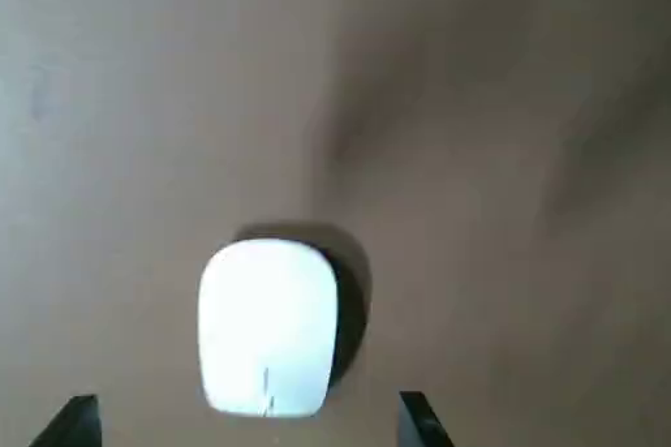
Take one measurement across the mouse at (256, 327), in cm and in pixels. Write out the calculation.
Actual span ≈ 5.9 cm
Opposite edges: (198, 327), (336, 327)
Span in the image = 336 − 198 = 138 px
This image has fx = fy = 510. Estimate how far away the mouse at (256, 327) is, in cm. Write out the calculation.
Distance = focal length × actual span / span in the image = 510 × 5.9 / 138 = 21.8 cm
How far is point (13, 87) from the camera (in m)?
0.175
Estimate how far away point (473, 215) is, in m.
0.199
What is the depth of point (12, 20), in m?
0.162
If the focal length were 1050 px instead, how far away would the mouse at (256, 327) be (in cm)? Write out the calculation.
Distance = focal length × actual span / span in the image = 1050 × 5.9 / 138 = 44.9 cm
